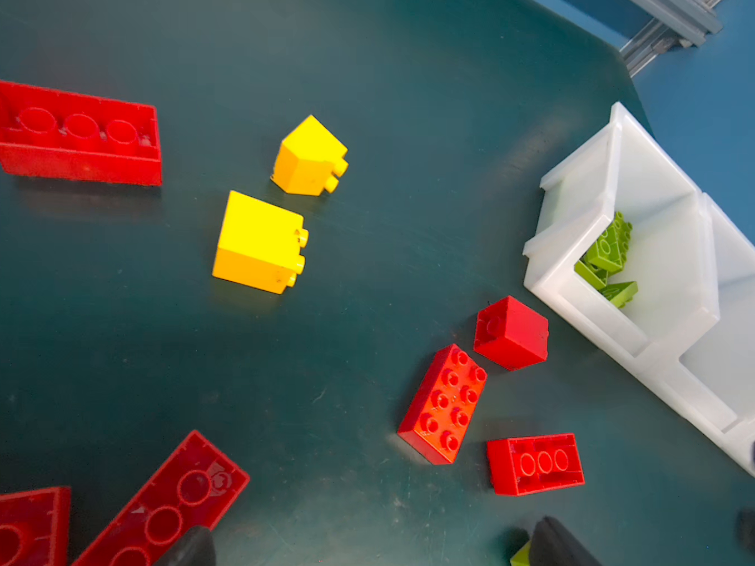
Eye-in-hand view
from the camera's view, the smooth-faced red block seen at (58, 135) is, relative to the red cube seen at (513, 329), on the left.
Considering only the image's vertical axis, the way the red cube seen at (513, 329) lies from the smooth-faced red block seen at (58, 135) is down.
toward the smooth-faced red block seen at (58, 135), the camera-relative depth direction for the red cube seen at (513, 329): closer
